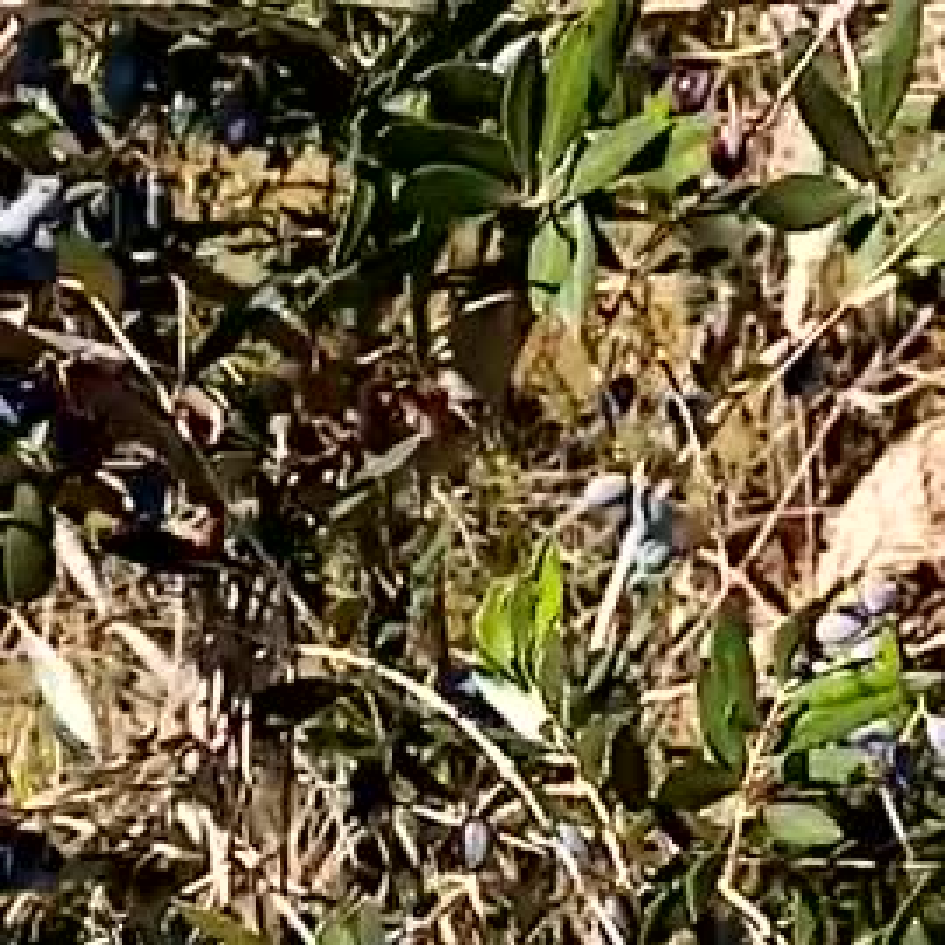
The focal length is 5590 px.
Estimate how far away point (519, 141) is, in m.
1.248
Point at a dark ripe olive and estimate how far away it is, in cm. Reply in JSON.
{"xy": [124, 75], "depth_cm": 144.7}
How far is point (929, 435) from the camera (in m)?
1.835
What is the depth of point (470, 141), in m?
1.252
